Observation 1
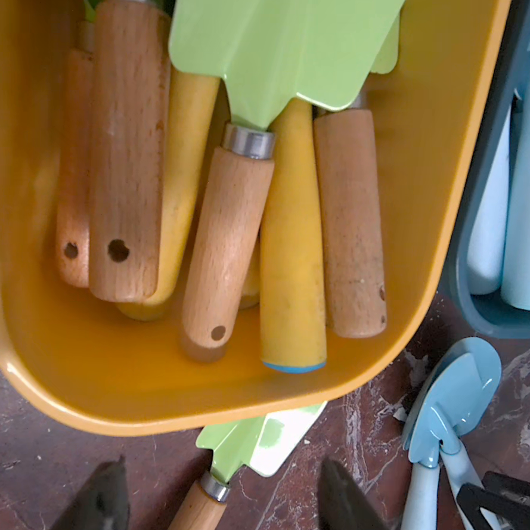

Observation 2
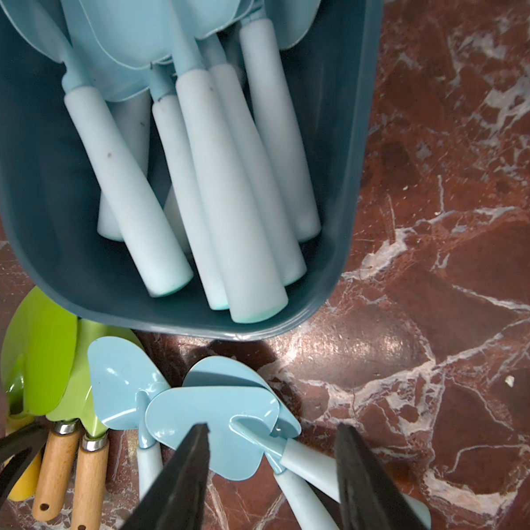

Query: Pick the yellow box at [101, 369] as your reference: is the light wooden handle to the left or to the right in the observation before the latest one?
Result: Right
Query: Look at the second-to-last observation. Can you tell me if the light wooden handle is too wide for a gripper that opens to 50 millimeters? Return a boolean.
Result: False
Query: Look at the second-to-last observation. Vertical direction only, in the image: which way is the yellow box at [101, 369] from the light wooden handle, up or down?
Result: Down
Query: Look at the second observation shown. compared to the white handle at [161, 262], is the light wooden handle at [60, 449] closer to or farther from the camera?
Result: Farther
